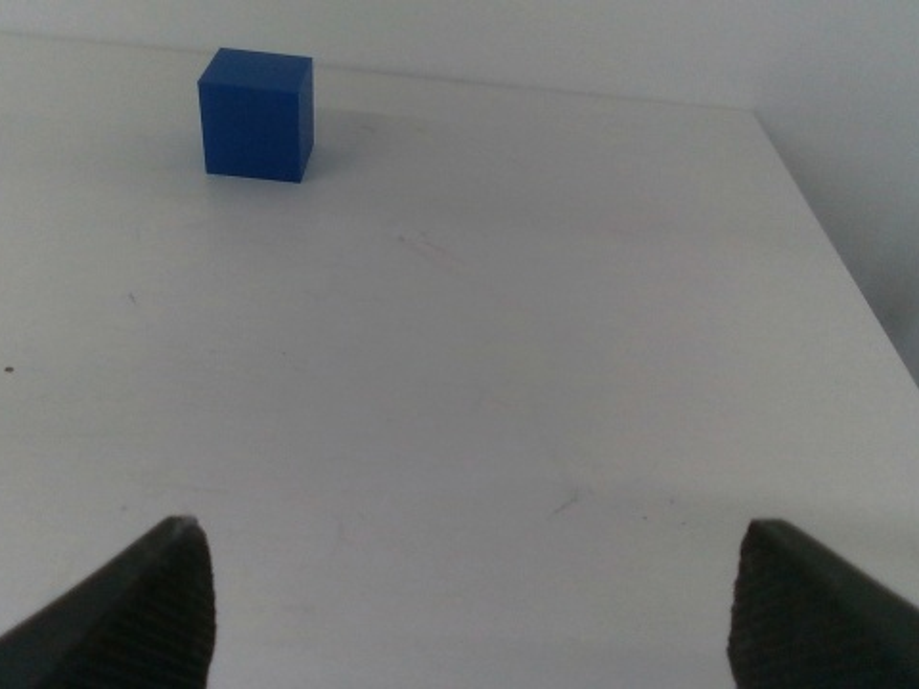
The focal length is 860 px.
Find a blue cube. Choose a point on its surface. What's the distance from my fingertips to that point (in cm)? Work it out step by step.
Where the fingertips would meet: pixel (473, 582), depth ≈ 11.9 cm
Blue cube: pixel (255, 85), depth ≈ 44.1 cm
Forward = object depth - fingertip depth = 44.1 - 11.9 = 32.2 cm
Right of the fingertips ≈ -9.1 cm
Down from the fingertips ≈ -16.6 cm
Straight-line distance = √(forward² + right² + down²) = √(32.2² + (-9.1)² + (-16.6)²) = 37.4 cm
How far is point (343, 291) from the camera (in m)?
0.400
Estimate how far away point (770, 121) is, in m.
0.619
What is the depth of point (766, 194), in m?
0.523
